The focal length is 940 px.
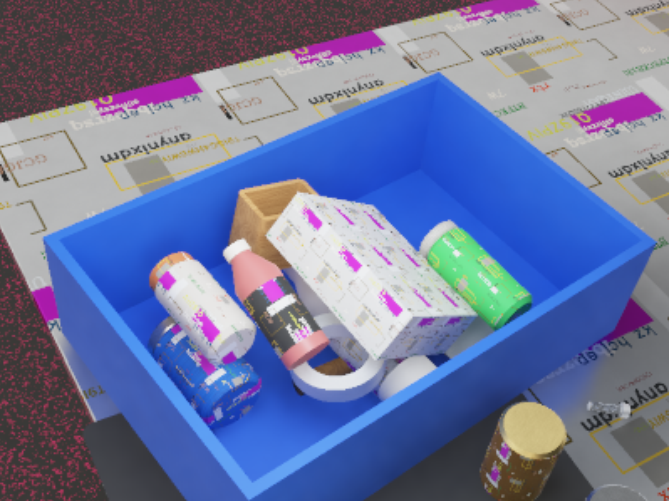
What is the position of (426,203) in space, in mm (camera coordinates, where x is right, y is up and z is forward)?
(137, 69, 1399)

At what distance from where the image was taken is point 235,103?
152.9cm

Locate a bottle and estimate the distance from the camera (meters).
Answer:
(274, 307), 1.027 meters

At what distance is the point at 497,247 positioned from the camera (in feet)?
4.426

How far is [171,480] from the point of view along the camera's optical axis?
3.445ft

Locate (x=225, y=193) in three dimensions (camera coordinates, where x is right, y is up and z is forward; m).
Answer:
(-0.136, 0.071, 1.192)

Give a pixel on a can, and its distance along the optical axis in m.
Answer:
(522, 453), 0.989 m

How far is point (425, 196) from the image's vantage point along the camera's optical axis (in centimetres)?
140.9

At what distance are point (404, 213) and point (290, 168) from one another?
0.710 ft

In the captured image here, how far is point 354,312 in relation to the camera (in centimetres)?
103.8

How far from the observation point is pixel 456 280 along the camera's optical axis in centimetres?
114.0

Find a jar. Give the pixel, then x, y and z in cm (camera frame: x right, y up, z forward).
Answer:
(202, 309), at (-14.5, -6.4, 103.7)

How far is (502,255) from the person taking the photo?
1338 mm

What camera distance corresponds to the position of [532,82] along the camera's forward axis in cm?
164.2

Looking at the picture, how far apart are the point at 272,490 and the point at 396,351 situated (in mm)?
238

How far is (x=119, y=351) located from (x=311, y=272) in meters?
0.228

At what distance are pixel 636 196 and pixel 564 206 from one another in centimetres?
28.7
